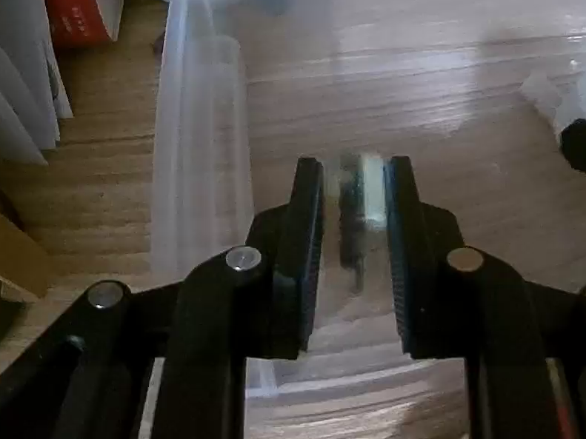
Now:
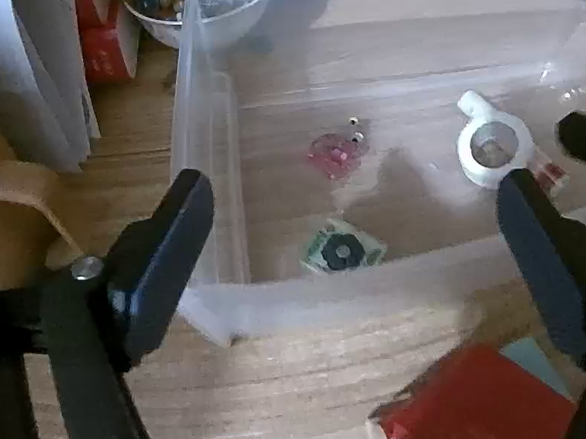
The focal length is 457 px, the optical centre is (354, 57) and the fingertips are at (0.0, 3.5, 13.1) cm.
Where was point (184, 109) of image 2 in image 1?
[174, 84]
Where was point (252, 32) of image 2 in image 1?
out of view
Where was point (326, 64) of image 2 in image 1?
[356, 26]
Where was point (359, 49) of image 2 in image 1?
[396, 11]
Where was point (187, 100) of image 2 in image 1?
[179, 72]
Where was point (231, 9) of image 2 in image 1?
out of view
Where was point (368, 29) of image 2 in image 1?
out of view
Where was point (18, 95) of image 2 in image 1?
out of view
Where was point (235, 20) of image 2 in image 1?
out of view
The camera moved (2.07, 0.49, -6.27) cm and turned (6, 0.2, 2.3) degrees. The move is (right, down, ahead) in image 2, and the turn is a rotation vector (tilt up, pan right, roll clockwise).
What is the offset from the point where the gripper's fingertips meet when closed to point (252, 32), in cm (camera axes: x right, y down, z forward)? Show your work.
Match in image 1: out of view, so can't triangulate
Depth ≈ 25.5 cm
Right of the camera = (x − centre x) × depth / focal length = (252 − 354) × 25.5 / 457 = -5.7 cm
Down from the camera = (y − centre y) × depth / focal length = (32 − 57) × 25.5 / 457 = -1.4 cm
Offset = (right, down, depth) − fingertips = (-5.7, -1.4, 25.5) − (0.0, 3.5, 13.1) = (-5.7, -4.9, 12.4) cm
If I closed now, would that point be between the fingertips? no
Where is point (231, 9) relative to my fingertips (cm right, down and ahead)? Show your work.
Match in image 1: out of view, so can't triangulate
Depth ≈ 24.1 cm
Right of the camera ≈ -6.7 cm
Down from the camera ≈ -2.6 cm
Offset = (right, down, depth) − fingertips = (-6.7, -2.6, 24.1) − (0.0, 3.5, 13.1) = (-6.7, -6.1, 11.0) cm
If I closed now, would that point be between the fingertips? no
